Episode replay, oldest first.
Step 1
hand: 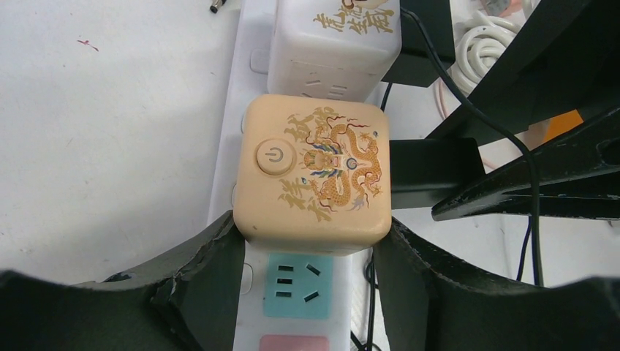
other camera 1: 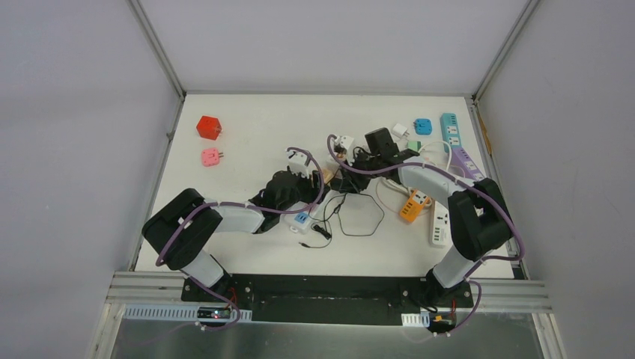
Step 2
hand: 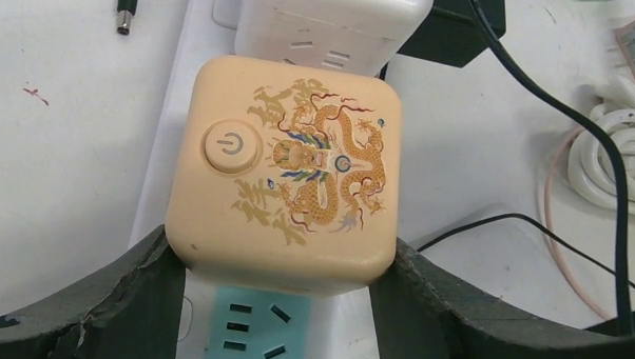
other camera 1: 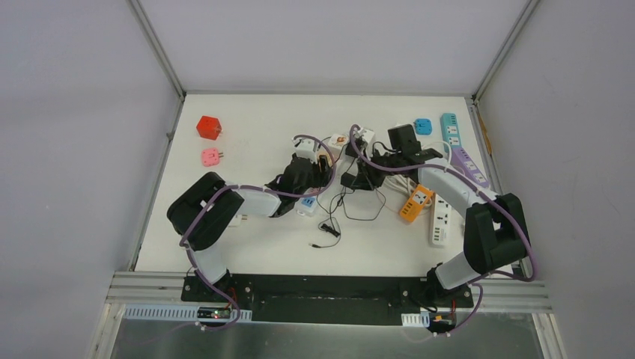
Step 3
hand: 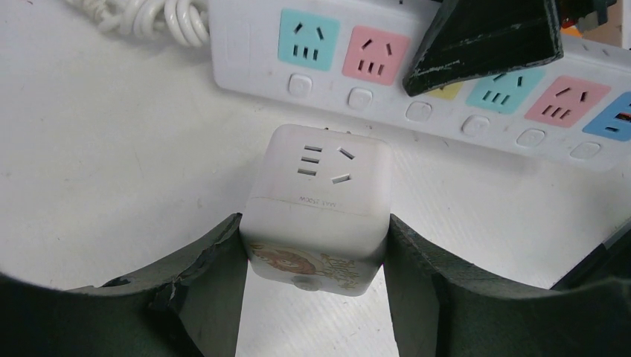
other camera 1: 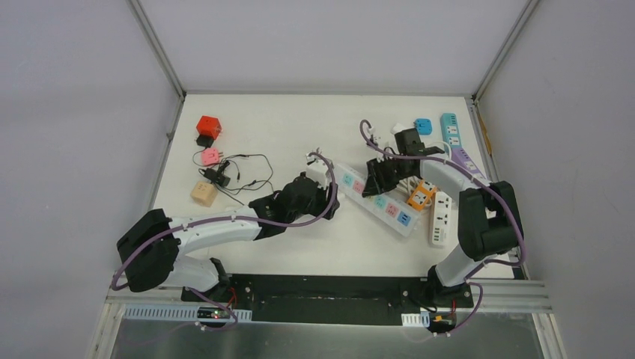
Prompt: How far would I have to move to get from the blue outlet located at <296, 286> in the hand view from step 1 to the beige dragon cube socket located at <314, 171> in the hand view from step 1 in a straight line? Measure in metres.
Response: Around 0.079 metres

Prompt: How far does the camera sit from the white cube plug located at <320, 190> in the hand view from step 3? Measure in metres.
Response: Around 0.134 metres

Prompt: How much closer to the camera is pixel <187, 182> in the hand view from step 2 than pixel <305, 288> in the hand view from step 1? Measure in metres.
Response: 0.062 metres

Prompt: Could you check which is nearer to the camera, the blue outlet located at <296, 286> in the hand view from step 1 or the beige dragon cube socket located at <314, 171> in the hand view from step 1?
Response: The beige dragon cube socket

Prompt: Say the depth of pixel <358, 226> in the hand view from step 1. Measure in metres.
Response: Around 0.115 metres

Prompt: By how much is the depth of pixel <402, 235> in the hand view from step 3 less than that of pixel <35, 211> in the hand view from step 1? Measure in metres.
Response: 0.051 metres

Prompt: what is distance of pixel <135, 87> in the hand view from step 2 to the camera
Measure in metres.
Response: Around 0.195 metres

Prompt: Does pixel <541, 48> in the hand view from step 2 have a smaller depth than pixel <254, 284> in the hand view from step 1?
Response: No

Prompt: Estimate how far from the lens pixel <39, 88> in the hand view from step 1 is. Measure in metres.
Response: Around 0.181 metres

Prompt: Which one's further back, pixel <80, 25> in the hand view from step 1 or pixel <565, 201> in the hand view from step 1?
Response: Pixel <80, 25> in the hand view from step 1

